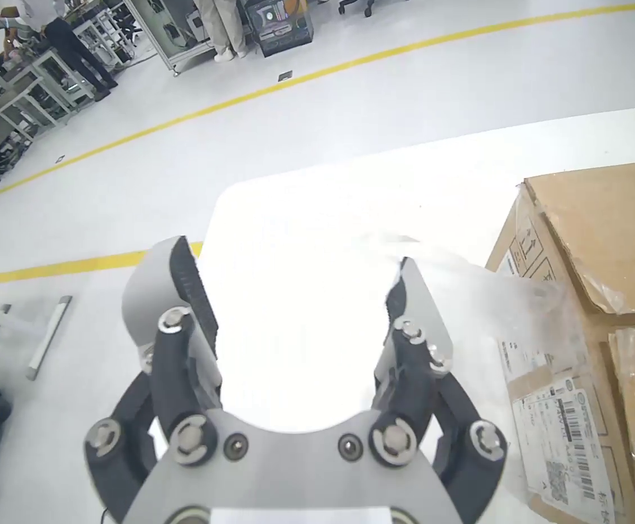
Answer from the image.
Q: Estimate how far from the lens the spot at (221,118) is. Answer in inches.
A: Approx. 81.0in.
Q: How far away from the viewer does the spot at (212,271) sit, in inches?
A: Approx. 19.2in.
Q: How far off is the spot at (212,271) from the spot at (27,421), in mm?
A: Approx. 1533mm.
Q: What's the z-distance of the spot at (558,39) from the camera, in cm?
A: Approx. 148.7cm.
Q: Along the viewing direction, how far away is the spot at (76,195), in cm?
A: Approx. 210.1cm.
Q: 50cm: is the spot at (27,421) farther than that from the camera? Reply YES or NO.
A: YES.
